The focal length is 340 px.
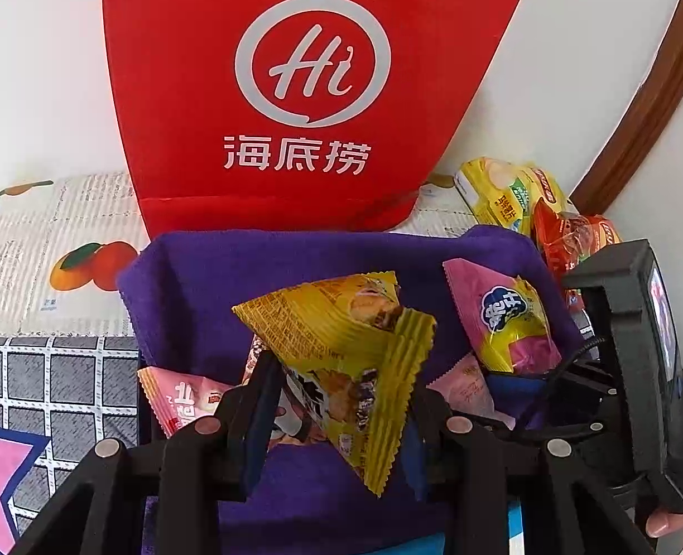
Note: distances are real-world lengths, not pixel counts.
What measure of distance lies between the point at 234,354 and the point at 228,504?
0.10m

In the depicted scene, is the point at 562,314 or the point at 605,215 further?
the point at 605,215

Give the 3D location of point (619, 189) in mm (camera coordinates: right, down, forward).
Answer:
(525, -162, 472)

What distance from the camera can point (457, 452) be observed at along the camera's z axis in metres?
0.07

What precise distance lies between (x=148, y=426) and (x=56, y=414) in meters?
0.08

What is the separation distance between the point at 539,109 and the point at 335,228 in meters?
0.34

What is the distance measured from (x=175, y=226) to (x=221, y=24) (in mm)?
155

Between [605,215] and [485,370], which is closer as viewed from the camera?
[485,370]

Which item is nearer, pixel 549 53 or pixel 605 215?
pixel 549 53

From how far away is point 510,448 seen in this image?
73 mm

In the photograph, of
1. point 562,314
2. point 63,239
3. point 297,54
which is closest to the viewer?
point 297,54

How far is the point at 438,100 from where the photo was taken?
0.19 m

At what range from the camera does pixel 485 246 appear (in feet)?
0.96

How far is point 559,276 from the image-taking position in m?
0.29

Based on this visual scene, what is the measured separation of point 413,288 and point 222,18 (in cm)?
22.8

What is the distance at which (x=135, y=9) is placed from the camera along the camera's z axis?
10.2cm

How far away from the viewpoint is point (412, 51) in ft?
0.52

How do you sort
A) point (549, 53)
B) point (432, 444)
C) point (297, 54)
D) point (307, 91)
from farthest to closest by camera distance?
point (549, 53) → point (307, 91) → point (297, 54) → point (432, 444)

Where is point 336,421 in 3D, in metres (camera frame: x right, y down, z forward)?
(-0.001, 0.046, 0.102)

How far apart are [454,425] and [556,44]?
0.44 meters

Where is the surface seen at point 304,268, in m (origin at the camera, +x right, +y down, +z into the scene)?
(-0.026, -0.007, 0.244)

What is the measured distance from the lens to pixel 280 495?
0.555ft

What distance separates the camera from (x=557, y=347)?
0.26m
